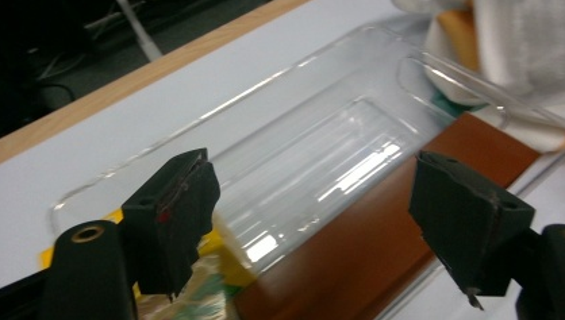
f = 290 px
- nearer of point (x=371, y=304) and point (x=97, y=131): point (x=371, y=304)
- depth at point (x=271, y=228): 225 mm
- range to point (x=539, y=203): 209 mm
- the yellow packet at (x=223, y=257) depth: 128 mm
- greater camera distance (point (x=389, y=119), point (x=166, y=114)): point (x=166, y=114)
